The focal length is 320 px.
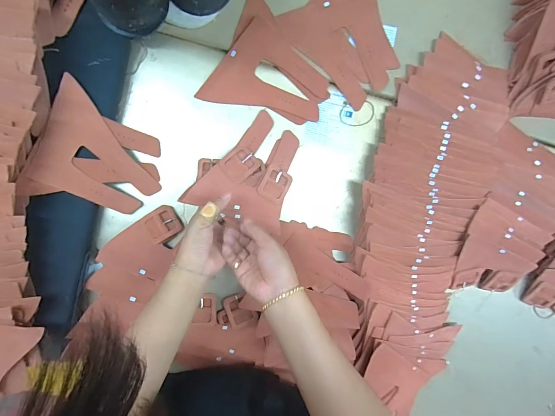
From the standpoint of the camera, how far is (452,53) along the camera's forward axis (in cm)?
51.0

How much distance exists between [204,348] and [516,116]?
0.623m

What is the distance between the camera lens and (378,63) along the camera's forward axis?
0.500 metres

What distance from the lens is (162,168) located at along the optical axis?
484 mm

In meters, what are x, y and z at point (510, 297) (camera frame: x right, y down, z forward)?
(0.414, 0.161, 0.589)

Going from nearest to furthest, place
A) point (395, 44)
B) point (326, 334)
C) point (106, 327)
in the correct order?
point (326, 334) < point (106, 327) < point (395, 44)

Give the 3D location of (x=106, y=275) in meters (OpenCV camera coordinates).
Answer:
(-0.264, 0.105, 0.469)

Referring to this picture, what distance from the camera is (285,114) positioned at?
1.642 feet

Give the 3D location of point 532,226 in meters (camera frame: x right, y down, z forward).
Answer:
(0.406, 0.031, 0.531)

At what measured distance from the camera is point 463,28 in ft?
1.713

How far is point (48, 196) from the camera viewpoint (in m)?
0.432

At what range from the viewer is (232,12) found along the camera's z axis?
1.509 ft

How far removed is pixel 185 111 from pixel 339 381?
1.367 ft

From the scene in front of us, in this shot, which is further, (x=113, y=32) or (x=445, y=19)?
(x=445, y=19)

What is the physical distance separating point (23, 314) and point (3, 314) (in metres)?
0.023

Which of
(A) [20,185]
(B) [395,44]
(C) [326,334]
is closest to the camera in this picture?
(C) [326,334]

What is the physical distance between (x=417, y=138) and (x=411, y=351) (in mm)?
345

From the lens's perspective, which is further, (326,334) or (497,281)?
(497,281)

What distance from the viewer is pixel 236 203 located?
1.556 feet

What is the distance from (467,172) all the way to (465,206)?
51 mm

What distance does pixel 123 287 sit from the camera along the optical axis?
472 millimetres

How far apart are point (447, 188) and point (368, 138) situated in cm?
13.9

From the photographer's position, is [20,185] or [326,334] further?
[20,185]
